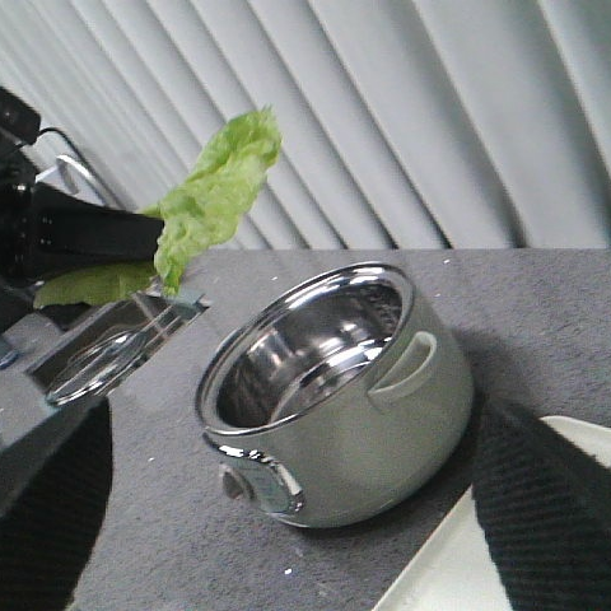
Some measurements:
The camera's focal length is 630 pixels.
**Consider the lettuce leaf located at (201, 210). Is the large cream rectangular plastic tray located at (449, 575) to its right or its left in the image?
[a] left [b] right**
b

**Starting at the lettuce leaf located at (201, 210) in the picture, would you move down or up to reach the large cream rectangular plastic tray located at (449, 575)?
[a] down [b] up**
a

